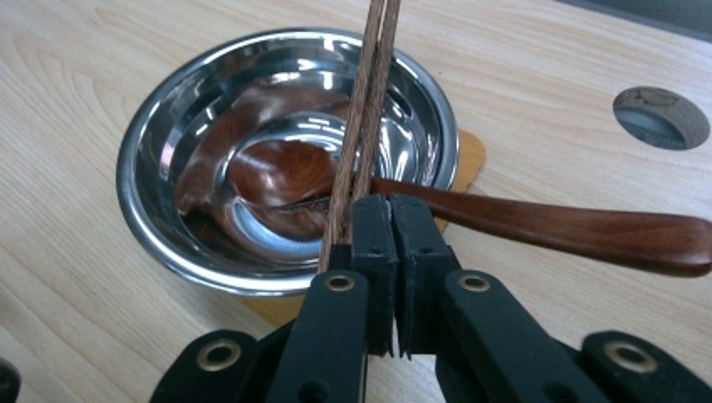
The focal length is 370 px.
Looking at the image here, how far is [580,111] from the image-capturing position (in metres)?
0.214

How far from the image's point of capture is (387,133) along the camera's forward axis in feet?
0.570

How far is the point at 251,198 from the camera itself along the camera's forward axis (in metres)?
0.169

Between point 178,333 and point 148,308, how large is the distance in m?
0.020

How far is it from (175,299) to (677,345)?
0.703 feet

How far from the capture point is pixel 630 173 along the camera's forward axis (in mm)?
191

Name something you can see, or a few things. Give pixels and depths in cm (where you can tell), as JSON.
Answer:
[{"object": "chopsticks", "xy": [361, 126]}, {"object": "steel bowl", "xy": [167, 227], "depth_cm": 13.2}]

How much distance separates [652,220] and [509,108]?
0.146 meters

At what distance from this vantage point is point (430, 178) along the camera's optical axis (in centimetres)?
13.8

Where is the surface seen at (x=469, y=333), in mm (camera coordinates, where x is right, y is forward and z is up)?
(19, 60, -22)

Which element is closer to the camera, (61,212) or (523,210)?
(523,210)

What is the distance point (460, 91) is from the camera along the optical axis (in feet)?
0.740

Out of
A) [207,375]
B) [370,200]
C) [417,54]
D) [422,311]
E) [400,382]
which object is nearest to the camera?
[207,375]

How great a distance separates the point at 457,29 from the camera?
0.257 meters

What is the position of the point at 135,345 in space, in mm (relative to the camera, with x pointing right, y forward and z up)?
(-94, 155, -62)

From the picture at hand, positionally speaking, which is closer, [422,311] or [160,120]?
[422,311]

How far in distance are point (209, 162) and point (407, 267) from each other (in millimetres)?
131

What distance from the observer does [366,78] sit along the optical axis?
14.9cm
